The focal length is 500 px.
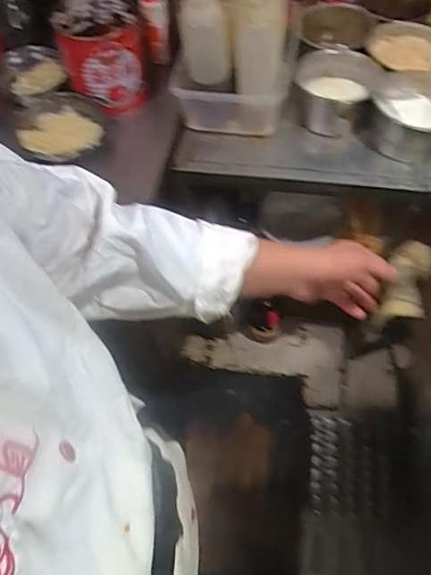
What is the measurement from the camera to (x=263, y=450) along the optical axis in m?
1.411

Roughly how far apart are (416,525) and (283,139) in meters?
0.987

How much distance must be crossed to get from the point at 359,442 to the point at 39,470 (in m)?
1.274

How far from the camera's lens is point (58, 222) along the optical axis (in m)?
0.403

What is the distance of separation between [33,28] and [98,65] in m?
0.344

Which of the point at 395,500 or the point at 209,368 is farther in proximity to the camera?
the point at 209,368

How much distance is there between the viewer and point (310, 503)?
1.324 m

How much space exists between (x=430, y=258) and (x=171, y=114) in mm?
600

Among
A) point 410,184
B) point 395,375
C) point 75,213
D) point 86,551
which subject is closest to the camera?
point 86,551

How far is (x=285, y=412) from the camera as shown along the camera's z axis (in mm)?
1473

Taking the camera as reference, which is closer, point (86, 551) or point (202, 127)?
point (86, 551)

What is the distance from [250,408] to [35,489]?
124.3 cm

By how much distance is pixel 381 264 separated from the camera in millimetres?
553

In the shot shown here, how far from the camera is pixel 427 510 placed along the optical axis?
124.6 centimetres

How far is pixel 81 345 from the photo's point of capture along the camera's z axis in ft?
1.208

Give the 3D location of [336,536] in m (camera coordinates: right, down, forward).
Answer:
(0.306, 0.629, 1.266)

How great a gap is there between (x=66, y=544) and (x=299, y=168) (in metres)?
0.759

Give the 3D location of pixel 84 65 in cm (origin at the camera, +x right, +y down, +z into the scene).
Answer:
(-24.2, -41.1, 91.4)

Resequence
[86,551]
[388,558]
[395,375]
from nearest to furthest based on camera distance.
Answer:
[86,551], [388,558], [395,375]

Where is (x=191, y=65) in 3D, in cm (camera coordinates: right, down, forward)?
(-4.1, -38.3, 84.9)

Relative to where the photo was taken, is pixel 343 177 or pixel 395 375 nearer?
pixel 343 177

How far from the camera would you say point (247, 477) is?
1.365 metres

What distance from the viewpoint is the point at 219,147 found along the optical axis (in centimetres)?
93.9
